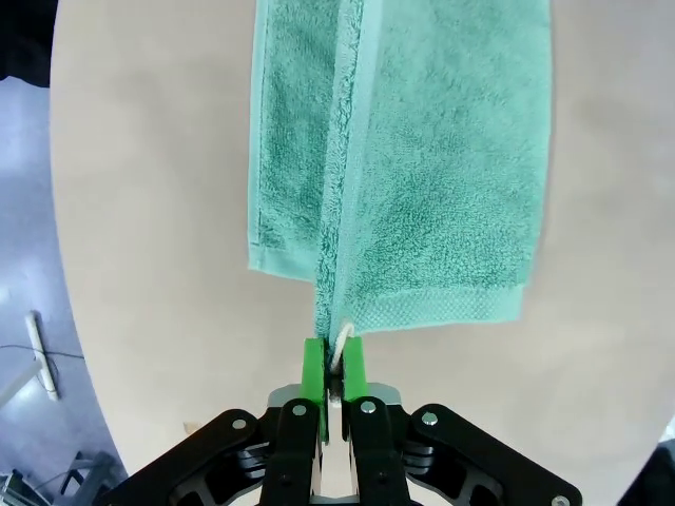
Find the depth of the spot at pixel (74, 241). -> 241 mm
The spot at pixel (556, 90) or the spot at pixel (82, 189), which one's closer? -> The spot at pixel (556, 90)
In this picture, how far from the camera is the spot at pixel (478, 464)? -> 83 mm
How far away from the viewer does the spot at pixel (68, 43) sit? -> 191 mm
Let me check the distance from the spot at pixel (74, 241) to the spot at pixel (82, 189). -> 43 mm
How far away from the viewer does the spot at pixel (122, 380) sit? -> 281 mm
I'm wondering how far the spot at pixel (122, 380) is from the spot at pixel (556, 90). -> 385 mm
